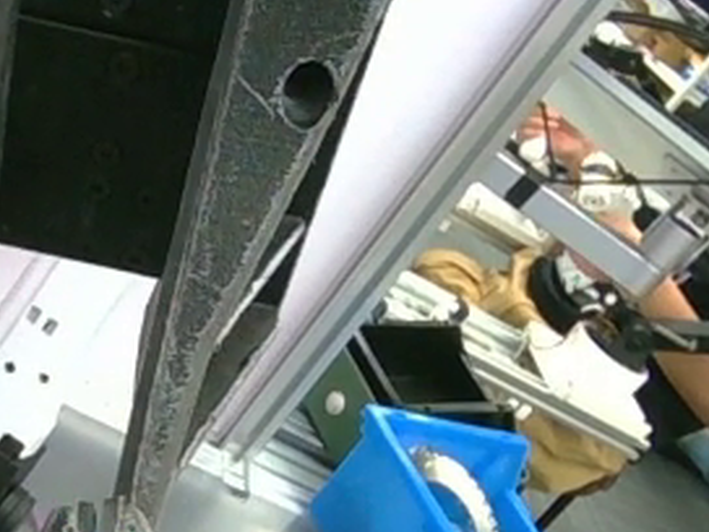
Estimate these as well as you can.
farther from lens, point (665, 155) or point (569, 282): Point (569, 282)
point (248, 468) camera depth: 0.967 m
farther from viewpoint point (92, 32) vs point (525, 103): Point (525, 103)
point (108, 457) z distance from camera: 0.867 m
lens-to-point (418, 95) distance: 0.857 m
